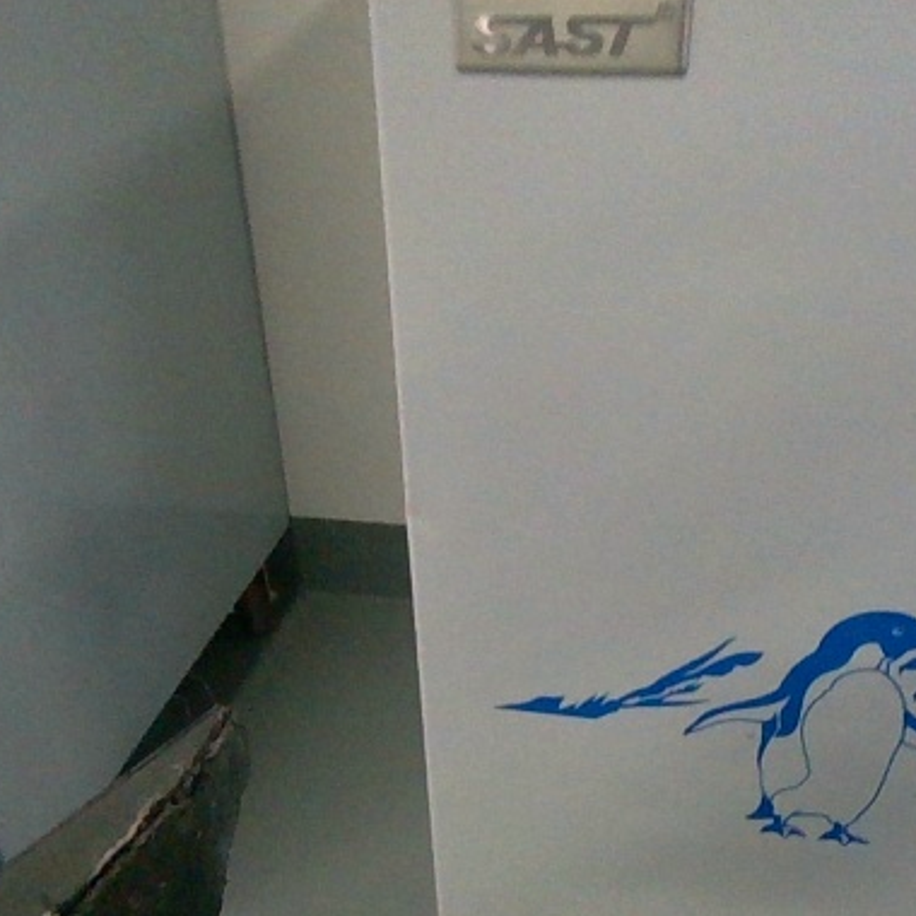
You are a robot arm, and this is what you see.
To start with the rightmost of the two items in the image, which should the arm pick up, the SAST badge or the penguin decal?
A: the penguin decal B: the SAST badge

A

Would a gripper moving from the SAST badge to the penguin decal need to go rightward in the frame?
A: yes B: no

A

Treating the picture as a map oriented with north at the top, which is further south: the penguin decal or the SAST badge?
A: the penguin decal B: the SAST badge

A

